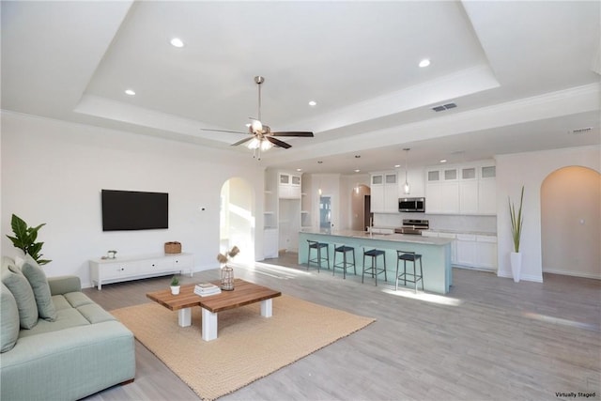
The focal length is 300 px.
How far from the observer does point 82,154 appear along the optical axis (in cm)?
541

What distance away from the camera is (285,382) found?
2.62 metres

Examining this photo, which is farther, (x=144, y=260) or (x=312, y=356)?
(x=144, y=260)

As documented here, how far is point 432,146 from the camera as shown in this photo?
5.73 meters

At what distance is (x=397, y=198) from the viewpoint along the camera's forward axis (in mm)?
9047

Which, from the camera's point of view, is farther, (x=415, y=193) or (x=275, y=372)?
(x=415, y=193)

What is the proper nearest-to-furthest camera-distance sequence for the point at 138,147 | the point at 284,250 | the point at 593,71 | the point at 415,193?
1. the point at 593,71
2. the point at 138,147
3. the point at 415,193
4. the point at 284,250

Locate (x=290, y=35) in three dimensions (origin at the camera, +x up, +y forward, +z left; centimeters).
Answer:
(167, 300, 10)

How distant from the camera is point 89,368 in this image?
92.4 inches

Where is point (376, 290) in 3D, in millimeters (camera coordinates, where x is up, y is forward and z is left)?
(-1667, 5492, -1398)

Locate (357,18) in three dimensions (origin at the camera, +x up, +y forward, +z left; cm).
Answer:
(168, 274, -52)

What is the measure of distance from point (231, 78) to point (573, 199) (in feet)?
25.8

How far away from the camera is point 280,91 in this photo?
14.4ft

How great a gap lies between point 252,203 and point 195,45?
552 centimetres

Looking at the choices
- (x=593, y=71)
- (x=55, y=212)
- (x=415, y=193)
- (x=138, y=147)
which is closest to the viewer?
(x=593, y=71)

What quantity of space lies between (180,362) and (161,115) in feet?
14.4

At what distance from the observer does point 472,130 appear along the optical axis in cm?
459

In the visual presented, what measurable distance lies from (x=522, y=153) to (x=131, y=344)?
24.8ft

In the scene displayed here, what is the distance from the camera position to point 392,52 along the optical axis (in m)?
3.31

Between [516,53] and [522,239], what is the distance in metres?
4.88

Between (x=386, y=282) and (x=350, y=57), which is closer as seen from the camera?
(x=350, y=57)

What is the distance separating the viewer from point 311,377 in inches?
106

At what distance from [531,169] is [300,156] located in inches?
196
